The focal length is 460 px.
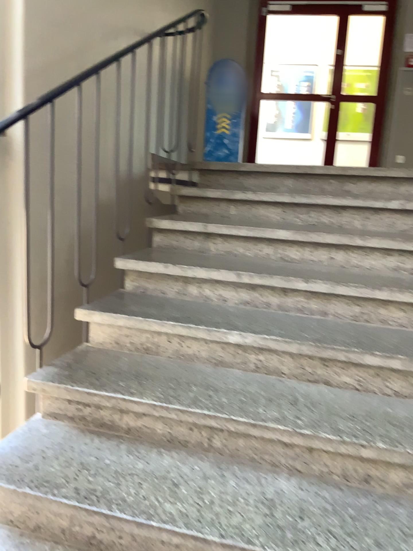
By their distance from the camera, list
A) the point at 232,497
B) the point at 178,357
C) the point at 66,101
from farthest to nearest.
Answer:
the point at 66,101
the point at 178,357
the point at 232,497

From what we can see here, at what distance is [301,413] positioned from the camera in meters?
1.42

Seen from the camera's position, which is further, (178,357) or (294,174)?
(294,174)

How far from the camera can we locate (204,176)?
8.97ft

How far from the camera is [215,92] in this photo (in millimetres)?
4562

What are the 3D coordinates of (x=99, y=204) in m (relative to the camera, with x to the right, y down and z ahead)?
(-0.59, -0.36, 2.53)

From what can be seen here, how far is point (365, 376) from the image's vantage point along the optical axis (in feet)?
5.20

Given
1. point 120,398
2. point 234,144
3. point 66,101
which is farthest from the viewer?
point 234,144

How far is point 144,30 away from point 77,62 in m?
1.28

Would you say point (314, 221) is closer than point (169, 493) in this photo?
No

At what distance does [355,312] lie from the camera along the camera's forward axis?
1819mm

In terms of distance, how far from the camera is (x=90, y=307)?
1894mm

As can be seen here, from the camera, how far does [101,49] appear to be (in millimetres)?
2535

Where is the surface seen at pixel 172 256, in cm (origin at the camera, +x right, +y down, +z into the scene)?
(-16, -6, 216)

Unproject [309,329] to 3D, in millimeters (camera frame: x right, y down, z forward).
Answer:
(382, 220, 1692)

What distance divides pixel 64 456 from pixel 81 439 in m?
0.11

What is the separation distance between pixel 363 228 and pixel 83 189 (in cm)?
146

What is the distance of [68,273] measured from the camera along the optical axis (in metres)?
2.23

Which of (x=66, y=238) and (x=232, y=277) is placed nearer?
(x=232, y=277)

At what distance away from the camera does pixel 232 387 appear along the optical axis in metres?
1.56

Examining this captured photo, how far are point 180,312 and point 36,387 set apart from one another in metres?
0.59

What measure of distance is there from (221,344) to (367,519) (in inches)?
28.4

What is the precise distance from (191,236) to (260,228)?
352 mm
